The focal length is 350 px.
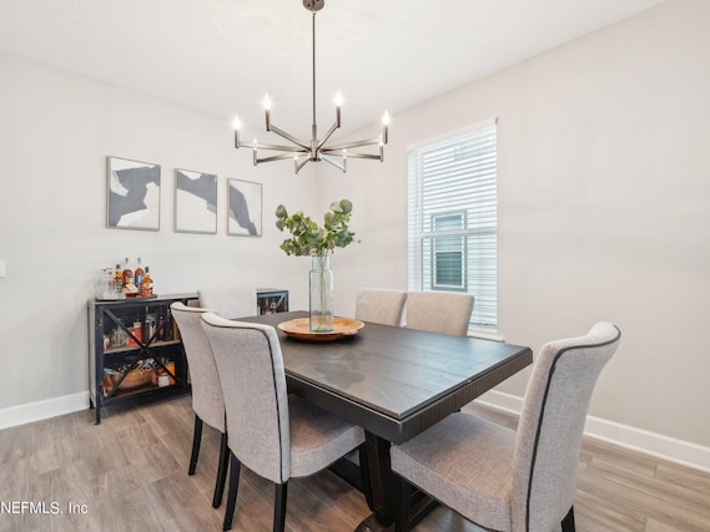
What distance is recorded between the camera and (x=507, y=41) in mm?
2378

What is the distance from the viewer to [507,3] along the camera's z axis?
6.61 feet

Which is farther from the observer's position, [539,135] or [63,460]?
[539,135]

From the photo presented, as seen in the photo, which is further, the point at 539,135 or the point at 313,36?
the point at 539,135

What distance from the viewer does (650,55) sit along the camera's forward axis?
2115mm

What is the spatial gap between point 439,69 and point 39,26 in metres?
2.70

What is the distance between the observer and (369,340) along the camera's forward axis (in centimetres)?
185

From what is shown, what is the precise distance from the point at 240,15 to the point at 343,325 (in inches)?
76.8

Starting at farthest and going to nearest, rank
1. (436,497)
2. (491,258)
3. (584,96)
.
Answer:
1. (491,258)
2. (584,96)
3. (436,497)

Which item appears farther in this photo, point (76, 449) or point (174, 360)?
point (174, 360)

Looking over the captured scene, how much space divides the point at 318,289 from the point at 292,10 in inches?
64.5

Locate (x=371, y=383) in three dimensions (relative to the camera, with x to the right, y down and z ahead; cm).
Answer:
(6, 42, 123)

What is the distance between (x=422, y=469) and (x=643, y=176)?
2.17 meters

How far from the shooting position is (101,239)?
2802 millimetres

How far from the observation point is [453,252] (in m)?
3.11

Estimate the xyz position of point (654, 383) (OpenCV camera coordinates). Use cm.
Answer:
(181, 71, 213)

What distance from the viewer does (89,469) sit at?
190 centimetres

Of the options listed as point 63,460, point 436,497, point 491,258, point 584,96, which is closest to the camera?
point 436,497

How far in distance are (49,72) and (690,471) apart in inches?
194

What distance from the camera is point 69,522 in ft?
4.92

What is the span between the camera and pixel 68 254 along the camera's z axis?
2.65m

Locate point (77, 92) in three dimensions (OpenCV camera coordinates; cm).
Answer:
(-218, -136, 270)

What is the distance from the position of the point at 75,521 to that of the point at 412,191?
3.18m
